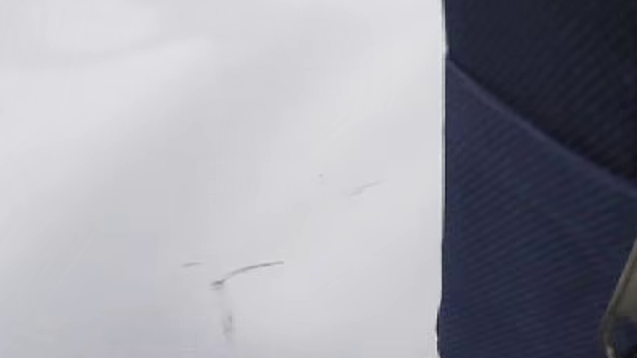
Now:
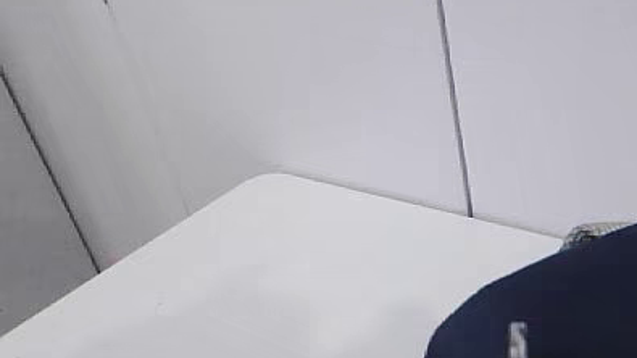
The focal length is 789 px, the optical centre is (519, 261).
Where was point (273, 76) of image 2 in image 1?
out of view
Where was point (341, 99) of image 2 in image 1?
out of view
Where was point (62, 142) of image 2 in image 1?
out of view
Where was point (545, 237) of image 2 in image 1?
out of view
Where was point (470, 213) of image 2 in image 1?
out of view
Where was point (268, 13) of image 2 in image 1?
out of view
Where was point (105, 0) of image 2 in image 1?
out of view
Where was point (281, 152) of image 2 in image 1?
out of view
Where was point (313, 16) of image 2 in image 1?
out of view
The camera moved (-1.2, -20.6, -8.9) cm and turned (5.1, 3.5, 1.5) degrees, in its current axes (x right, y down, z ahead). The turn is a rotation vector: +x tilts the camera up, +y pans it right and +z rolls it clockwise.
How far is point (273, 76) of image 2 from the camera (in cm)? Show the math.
Same point in image 1: out of view, so can't triangulate
Depth by eye ~ 74.3 cm
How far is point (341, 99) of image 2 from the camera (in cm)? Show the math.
Same point in image 1: out of view, so can't triangulate
Depth by eye ~ 71.5 cm
